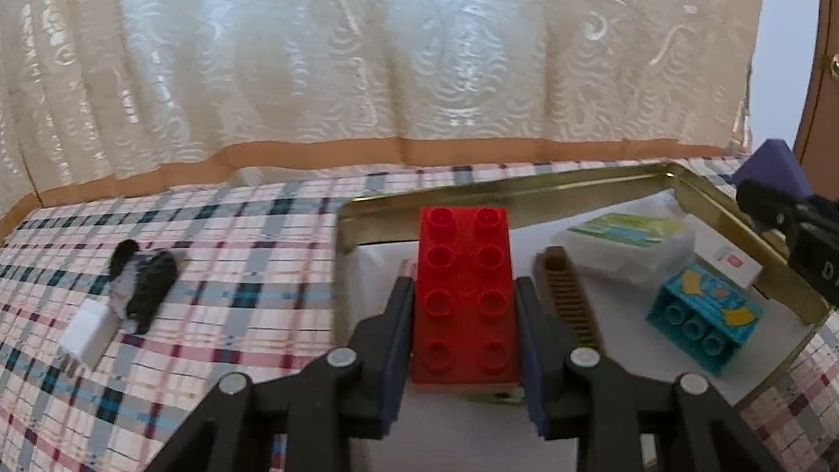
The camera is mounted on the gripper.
Suppose the red studded building brick at [465, 320] stays put and the blue block at [695, 304] is blown toward it. Would the blue block at [695, 304] drift to the right in the photo?
A: no
B: yes
Answer:
A: no
If the red studded building brick at [465, 320] rolls and bumps the blue block at [695, 304], does the blue block at [695, 304] get pushed left or right as the camera sees it?
A: right
B: left
Answer:
A: right
